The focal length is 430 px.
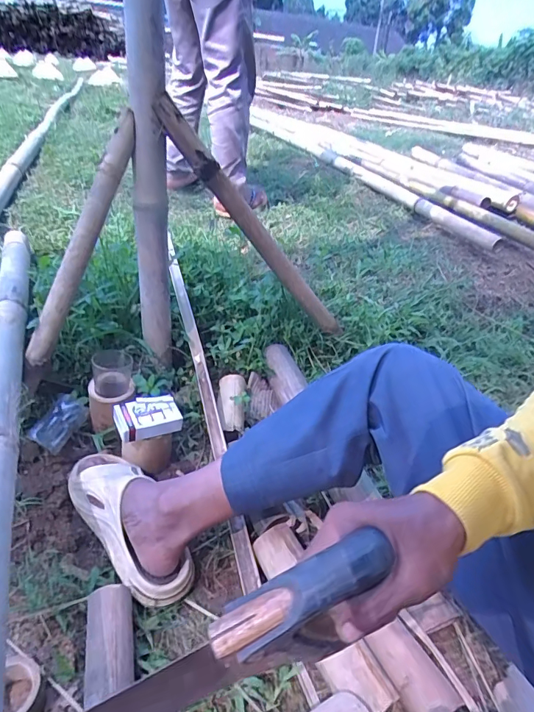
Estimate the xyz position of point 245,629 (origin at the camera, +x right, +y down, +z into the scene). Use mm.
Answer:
(-13, 166, 264)

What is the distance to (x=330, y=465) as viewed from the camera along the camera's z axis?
1.768ft

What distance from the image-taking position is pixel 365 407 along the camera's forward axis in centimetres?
52.4

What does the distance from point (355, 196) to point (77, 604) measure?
1789 millimetres

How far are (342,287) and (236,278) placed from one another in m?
0.312

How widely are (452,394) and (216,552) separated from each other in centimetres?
40.8

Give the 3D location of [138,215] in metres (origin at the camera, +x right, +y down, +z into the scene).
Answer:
(-0.212, -0.232, 0.715)

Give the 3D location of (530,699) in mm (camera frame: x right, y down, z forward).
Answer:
(303, 395, 498)

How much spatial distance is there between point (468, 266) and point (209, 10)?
3.569 ft

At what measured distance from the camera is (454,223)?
162.5 cm

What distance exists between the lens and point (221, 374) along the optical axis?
93.5cm

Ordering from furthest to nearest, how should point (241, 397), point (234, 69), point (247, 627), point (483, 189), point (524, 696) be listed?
point (483, 189), point (234, 69), point (241, 397), point (524, 696), point (247, 627)

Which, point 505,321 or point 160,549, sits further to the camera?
point 505,321

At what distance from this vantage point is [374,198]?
75.06 inches

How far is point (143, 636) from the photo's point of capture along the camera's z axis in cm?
53.4

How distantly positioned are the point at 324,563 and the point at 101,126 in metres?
2.514

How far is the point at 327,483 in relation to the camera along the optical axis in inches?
21.55

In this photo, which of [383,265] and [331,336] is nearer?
[331,336]

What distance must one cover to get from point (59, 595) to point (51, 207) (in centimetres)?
121.7

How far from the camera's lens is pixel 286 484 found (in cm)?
54.5

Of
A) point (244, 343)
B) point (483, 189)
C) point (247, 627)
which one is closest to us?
point (247, 627)

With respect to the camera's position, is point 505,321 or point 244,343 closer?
point 244,343

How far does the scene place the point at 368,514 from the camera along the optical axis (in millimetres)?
300
